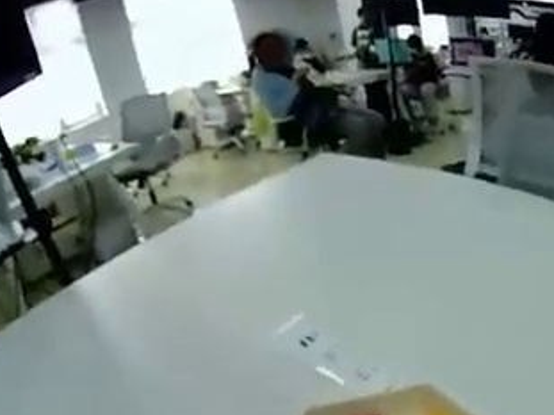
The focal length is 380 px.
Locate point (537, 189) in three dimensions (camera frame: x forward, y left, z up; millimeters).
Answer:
(719, -591, 75)

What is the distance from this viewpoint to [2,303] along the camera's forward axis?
2272 mm

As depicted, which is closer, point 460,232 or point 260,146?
point 460,232

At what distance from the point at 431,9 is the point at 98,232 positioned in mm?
2835

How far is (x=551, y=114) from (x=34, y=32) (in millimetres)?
4973

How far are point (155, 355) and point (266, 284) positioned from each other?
0.192 meters

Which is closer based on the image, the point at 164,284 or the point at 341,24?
the point at 164,284

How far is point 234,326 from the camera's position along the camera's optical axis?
0.469 meters

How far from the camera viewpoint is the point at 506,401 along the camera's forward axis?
0.284 m

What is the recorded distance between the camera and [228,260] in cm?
63.0

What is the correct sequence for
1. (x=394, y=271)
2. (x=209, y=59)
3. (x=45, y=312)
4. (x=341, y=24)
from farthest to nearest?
(x=341, y=24) > (x=209, y=59) > (x=45, y=312) > (x=394, y=271)

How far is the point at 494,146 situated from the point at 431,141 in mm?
3194

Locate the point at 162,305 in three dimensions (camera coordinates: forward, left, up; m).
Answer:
(0.544, 0.175, -0.146)

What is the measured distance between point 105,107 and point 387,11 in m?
3.413

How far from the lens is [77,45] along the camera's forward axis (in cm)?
395.1

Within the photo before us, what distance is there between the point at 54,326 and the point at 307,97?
2072 mm

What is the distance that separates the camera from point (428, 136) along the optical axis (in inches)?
155.14

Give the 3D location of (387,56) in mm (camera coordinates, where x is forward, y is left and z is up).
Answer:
(3512, -1097, 1584)

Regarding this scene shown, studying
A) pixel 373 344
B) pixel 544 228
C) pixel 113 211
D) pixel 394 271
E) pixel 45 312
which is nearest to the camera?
pixel 373 344

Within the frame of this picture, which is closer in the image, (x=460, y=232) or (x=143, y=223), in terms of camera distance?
(x=460, y=232)

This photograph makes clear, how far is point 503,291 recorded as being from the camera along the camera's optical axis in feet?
1.424

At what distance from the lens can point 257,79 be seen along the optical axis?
94.44 inches

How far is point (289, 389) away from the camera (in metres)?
0.359
